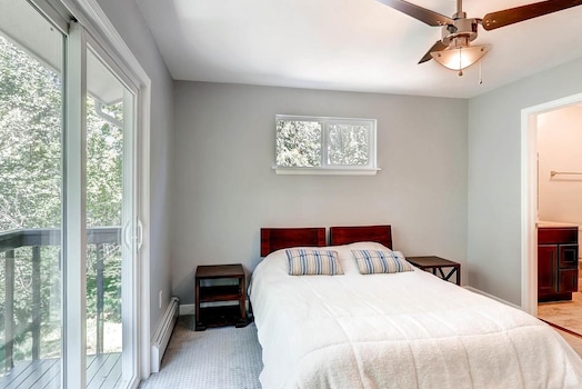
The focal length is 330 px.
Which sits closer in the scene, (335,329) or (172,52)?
(335,329)

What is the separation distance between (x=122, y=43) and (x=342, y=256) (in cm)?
254

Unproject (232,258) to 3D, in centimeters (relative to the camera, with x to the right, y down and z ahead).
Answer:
(-63, 69, 357)

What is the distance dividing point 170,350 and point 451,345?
2145 mm

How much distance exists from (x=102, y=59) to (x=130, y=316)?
157 centimetres

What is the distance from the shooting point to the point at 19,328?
1157 mm

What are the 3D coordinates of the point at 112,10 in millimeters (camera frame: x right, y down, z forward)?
(-876, -905, 1628)

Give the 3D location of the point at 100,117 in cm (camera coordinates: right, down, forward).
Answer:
(-101, -41, 177)

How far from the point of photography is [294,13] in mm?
2148

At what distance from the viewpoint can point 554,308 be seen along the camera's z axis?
372 centimetres

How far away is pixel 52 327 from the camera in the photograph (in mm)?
1318

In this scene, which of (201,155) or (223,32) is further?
(201,155)

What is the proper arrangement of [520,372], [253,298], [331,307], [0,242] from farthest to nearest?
[253,298] > [331,307] > [520,372] > [0,242]

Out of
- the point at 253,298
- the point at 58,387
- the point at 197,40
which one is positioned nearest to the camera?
the point at 58,387

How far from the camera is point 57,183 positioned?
4.27 ft

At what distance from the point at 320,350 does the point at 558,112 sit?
4.75 meters

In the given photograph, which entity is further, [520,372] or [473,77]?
[473,77]

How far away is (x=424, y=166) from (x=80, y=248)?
3684 mm

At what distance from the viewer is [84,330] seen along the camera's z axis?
1.42 meters

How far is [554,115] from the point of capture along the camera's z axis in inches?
170

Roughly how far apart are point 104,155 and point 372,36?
6.51 ft

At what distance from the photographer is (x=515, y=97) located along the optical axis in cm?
345

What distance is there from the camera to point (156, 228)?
2593 mm
